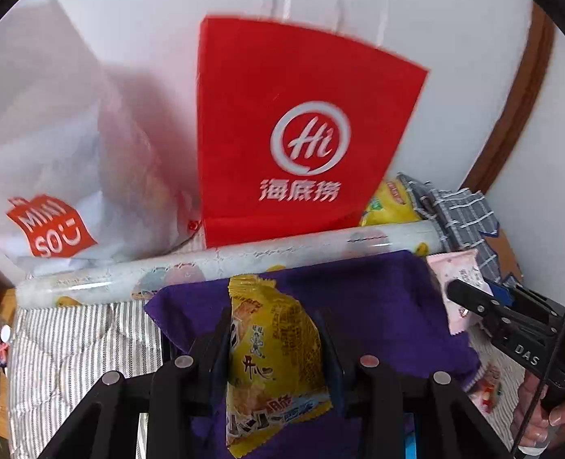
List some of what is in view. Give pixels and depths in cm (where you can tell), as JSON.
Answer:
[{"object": "yellow packet", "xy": [273, 359], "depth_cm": 7.8}, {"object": "bed", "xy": [76, 343], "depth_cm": 18.3}, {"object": "white plastic bag", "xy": [48, 164]}, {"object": "red bag", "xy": [296, 131], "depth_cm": 23.5}]

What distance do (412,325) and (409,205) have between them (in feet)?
0.774

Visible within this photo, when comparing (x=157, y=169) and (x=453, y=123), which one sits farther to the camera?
(x=453, y=123)

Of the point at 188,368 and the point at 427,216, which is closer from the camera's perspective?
the point at 188,368

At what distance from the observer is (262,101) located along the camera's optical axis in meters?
0.204

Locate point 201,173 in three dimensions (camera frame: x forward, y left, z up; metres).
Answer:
(0.240, 0.082, 0.058)

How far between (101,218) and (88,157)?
62 millimetres

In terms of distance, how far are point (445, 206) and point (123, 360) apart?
497 mm

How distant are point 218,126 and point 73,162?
0.430ft

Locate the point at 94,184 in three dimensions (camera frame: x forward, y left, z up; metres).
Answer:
(0.163, 0.155, 0.041)

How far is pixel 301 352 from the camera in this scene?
0.082 m

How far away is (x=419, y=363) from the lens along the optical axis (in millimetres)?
233

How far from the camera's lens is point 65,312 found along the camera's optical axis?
7.91 inches

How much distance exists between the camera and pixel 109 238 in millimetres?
204

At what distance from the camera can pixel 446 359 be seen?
23.0cm

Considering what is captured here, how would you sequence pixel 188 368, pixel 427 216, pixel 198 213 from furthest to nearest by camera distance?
1. pixel 427 216
2. pixel 198 213
3. pixel 188 368

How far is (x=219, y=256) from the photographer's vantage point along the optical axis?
25.4 cm

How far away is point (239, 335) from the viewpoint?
0.281 feet
